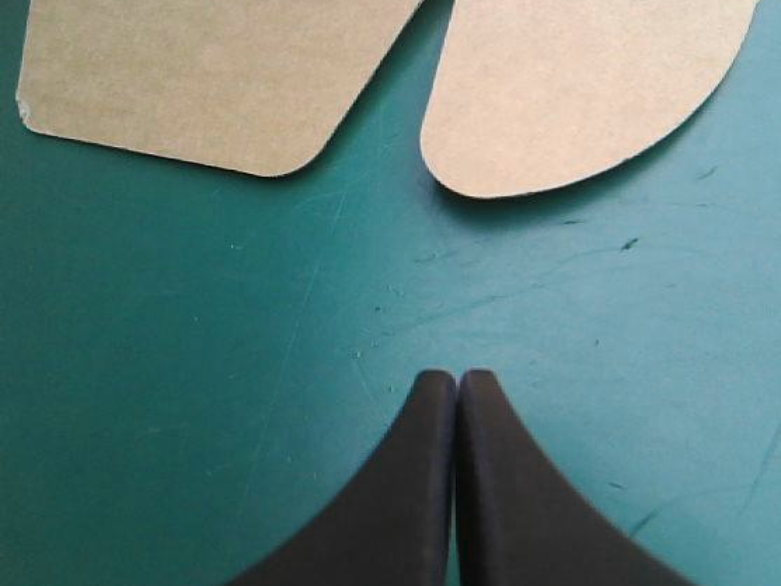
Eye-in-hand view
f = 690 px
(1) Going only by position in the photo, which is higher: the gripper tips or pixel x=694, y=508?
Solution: the gripper tips
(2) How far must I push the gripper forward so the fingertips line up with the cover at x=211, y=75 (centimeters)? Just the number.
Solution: 14.6
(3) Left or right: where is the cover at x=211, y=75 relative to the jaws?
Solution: left
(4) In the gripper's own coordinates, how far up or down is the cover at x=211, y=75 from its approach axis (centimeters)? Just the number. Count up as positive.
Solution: 4.0
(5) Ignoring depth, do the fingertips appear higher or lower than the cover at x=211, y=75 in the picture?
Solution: lower
